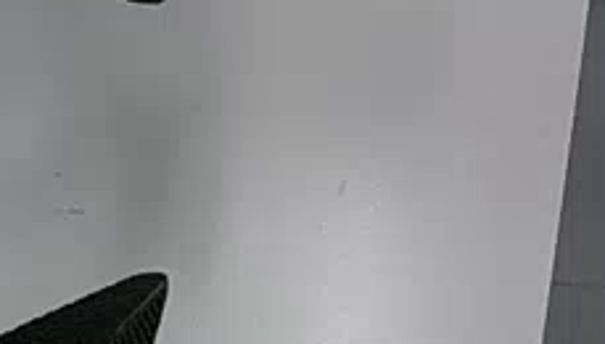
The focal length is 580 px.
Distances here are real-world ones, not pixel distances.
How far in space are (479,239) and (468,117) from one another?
0.068 meters

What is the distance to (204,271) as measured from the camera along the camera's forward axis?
9.67 inches

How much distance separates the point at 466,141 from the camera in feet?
0.988

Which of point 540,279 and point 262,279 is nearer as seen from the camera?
point 262,279

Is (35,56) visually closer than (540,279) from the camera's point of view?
Yes

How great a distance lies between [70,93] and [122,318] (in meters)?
0.092

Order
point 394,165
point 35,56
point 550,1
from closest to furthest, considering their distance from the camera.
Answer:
point 35,56 → point 394,165 → point 550,1

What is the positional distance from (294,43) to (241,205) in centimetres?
7.3

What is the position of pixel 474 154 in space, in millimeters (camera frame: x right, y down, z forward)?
(94, -9, 305)

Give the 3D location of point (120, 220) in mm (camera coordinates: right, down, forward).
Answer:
(-67, 18, 229)

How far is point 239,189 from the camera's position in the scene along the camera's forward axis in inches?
9.78

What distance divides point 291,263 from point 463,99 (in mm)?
125

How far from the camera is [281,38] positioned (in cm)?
25.0

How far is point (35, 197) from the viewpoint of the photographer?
0.708 feet

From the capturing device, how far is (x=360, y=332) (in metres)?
0.283

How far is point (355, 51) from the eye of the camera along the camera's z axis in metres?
0.266

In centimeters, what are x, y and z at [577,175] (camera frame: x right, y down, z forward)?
(77.8, 1.4, 153.6)

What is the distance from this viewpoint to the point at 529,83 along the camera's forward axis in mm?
318

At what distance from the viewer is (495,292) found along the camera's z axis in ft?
1.054

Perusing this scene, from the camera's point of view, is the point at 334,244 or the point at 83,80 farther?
the point at 334,244

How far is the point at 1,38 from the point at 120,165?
5.8 centimetres

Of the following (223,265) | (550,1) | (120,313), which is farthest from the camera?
(550,1)

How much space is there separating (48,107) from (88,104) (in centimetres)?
1.3
